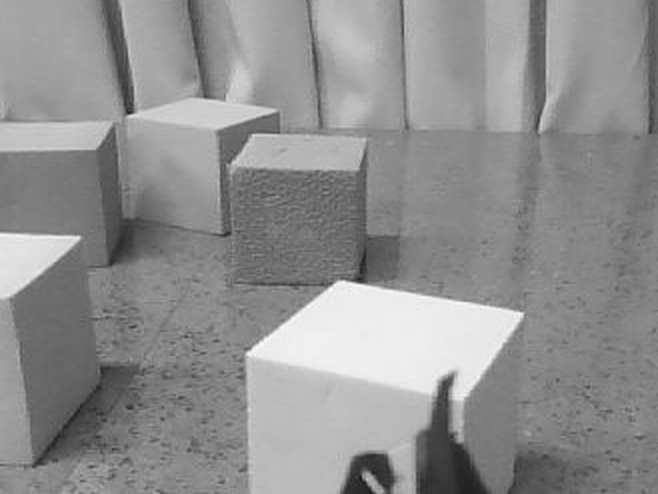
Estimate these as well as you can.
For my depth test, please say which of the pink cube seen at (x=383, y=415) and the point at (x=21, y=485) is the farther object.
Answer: That's the point at (x=21, y=485).
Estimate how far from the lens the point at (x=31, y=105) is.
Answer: Roughly 0.801 m from the viewpoint.
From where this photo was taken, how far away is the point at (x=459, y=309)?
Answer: The camera is 0.292 m from the point at (x=459, y=309).
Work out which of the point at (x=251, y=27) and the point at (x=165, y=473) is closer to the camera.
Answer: The point at (x=165, y=473) is closer.
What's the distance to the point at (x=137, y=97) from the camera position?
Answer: Its depth is about 0.790 m.
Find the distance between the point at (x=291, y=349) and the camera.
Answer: The depth is 0.266 m.
